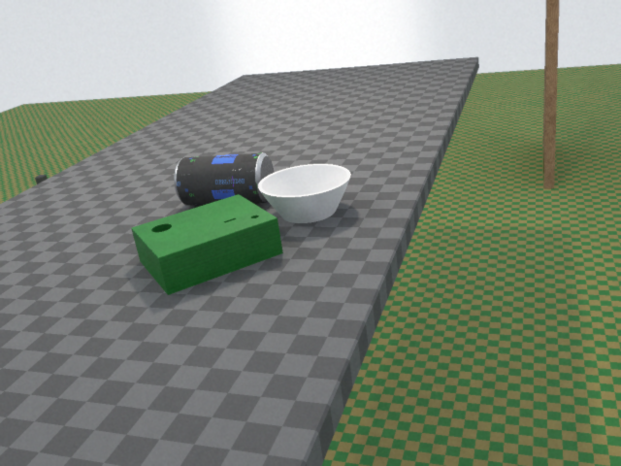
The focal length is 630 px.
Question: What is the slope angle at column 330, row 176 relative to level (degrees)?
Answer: 63°.

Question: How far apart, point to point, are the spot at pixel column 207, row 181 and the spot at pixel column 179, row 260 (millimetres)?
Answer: 211 millimeters.

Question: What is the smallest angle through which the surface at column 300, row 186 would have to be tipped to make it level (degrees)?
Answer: 61°.

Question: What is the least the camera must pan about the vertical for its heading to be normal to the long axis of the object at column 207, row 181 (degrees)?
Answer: 13°.

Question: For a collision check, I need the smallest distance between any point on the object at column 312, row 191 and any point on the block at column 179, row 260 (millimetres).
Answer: 23 millimeters.

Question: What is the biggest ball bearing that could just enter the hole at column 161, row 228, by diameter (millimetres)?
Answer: 22 millimeters.

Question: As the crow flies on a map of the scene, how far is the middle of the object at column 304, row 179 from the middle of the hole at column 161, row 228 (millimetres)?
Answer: 187 millimeters.

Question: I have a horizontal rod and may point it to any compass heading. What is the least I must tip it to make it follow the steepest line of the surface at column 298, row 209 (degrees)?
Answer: 62°.

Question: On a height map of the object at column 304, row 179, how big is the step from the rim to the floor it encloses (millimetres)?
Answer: 40 millimeters.

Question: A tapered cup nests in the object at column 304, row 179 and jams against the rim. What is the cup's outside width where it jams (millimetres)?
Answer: 107 millimeters.

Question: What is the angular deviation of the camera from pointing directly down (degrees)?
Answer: 66°.

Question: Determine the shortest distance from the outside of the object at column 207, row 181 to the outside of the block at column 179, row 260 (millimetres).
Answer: 49 millimeters.

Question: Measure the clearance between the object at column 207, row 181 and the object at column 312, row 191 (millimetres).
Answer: 8 millimeters.

